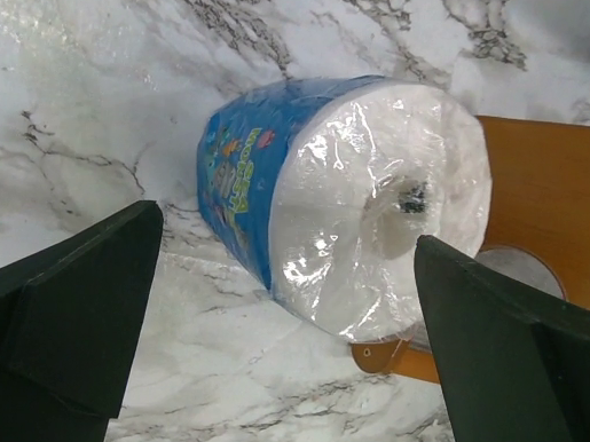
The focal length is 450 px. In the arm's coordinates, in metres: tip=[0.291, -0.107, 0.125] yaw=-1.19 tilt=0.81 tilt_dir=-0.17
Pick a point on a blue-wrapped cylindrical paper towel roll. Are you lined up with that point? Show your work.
Blue-wrapped cylindrical paper towel roll: at (324, 175)
Where the gripper would land, going straight down: (260, 233)
Error right in the image ≈ 0.020 m
Error up in the image ≈ 0.021 m
Image right, in the arm's axes = (cos(yaw), sin(yaw)) = (cos(-1.19), sin(-1.19)) = (0.372, -0.928)
Image up, in the arm's axes = (-sin(yaw), cos(yaw)) = (0.928, 0.372)
Move = error right · image right + error up · image up = 0.020 · (0.372, -0.928) + 0.021 · (0.928, 0.372) = (0.027, -0.011) m
Target = tip + move = (0.291, -0.107) + (0.027, -0.011) = (0.318, -0.118) m
Distance to move = √(0.027² + (-0.011)²) = 0.029 m
Lined up (within 0.02 m)? 0.029 ≥ 0.02, so no
